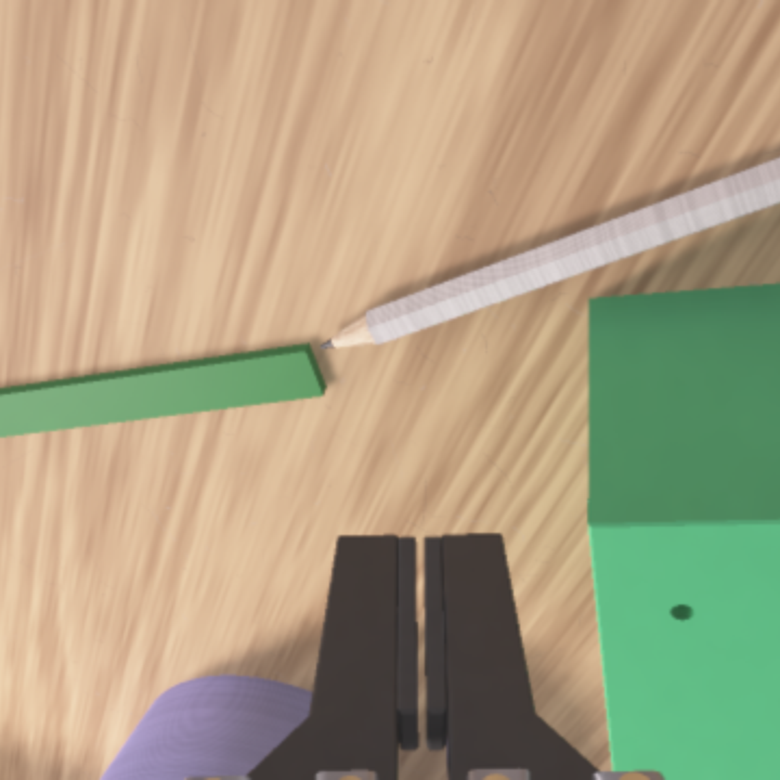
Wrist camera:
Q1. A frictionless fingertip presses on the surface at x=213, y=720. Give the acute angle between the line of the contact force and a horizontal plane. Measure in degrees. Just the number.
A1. 10

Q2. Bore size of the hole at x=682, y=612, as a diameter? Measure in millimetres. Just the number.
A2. 4

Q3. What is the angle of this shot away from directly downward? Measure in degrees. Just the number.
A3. 38

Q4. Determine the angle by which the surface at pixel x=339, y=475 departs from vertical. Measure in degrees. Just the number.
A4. 90

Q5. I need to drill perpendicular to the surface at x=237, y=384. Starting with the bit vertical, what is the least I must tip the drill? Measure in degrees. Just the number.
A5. 0

